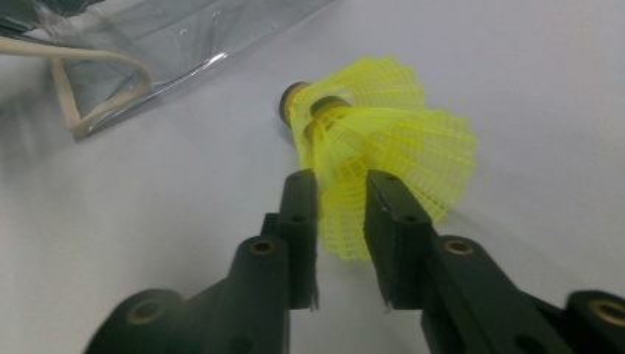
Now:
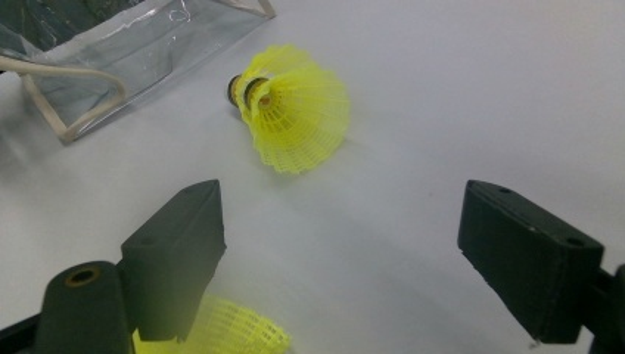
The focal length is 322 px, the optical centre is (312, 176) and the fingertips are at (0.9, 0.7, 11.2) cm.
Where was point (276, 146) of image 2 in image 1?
[343, 210]
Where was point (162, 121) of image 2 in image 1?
[193, 126]
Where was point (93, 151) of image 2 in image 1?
[105, 155]
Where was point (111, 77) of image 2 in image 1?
[134, 62]
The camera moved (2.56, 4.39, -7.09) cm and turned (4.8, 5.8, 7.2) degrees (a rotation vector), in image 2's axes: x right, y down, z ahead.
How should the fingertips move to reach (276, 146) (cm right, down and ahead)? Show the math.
Match in image 1: (343, 210)
Lens distortion: small
Corrected for the turn = (343, 210) rotated by (-4.8, -5.8, -7.2) degrees = (316, 235)
Disparity in y = 235 - 146 = 89 px
Pixels from centre = 235 - 176 = 59 px
Depth = (focal length * move down - pixels from centre * move ahead) / disparity = (322 * 4.39 - 59 * (-7.09)) / 89 = (1413.58 - (-418.31)) / 89 = 1831.89 / 89 = 20.6 cm
Right of the camera = (x - centre x) * depth / focal length = (276 - 312) * 20.6 / 322 = -2.3 cm
Down from the camera = (y - centre y) * depth / focal length = (146 - 176) * 20.6 / 322 = -1.9 cm
Offset = (right, down, depth) - fingertips = (-2.3, -1.9, 20.6) - (0.9, 0.7, 11.2) = (-3.2, -2.6, 9.4) cm
Between the fingers? no
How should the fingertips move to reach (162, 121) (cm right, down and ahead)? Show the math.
Match in image 1: (193, 126)
Lens distortion: small
Corrected for the turn = (193, 126) rotated by (-4.8, -5.8, -7.2) degrees = (152, 170)
Disparity in y = 170 - 121 = 49 px
Pixels from centre = 170 - 176 = -6 px
Depth = (focal length * move down - pixels from centre * move ahead) / disparity = (322 * 4.39 - (-6) * (-7.09)) / 49 = (1413.58 - 42.54) / 49 = 1371.04 / 49 = 28.0 cm
Right of the camera = (x - centre x) * depth / focal length = (162 - 312) * 28.0 / 322 = -13.0 cm
Down from the camera = (y - centre y) * depth / focal length = (121 - 176) * 28.0 / 322 = -4.8 cm
Offset = (right, down, depth) - fingertips = (-13.0, -4.8, 28.0) - (0.9, 0.7, 11.2) = (-13.9, -5.5, 16.8) cm
Between the fingers? no
